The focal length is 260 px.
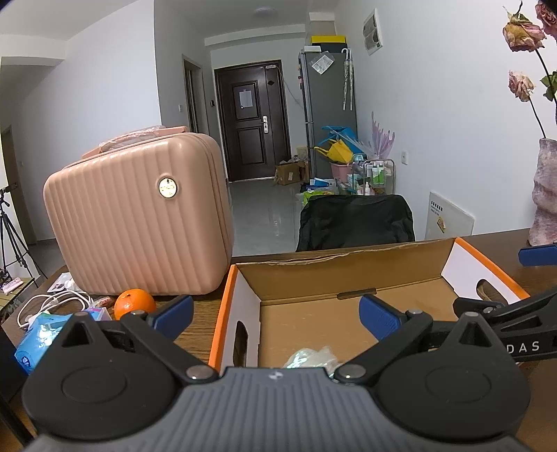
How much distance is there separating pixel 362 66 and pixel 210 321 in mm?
2540

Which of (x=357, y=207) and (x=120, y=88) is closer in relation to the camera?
(x=357, y=207)

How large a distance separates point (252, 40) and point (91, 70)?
2.678 metres

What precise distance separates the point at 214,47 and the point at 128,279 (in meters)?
4.589

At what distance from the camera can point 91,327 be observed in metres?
0.071

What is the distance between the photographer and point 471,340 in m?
0.073

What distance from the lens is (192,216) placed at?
1.016 ft

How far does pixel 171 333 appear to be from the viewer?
0.360ft

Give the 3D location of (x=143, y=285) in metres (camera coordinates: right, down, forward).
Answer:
(-0.201, 0.080, 0.353)

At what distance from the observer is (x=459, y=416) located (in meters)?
0.035

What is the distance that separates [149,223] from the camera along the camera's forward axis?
31.2cm

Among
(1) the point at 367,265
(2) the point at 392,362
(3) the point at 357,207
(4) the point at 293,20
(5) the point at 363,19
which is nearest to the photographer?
(2) the point at 392,362

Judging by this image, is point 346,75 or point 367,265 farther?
point 346,75

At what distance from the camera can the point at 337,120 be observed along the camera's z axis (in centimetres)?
256.5

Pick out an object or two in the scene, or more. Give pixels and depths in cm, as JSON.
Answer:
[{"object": "pink suitcase", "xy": [139, 212], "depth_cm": 30.6}]

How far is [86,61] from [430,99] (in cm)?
325.1

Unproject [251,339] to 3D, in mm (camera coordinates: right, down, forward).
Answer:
(-28, 115, 263)

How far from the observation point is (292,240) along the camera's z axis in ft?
7.752
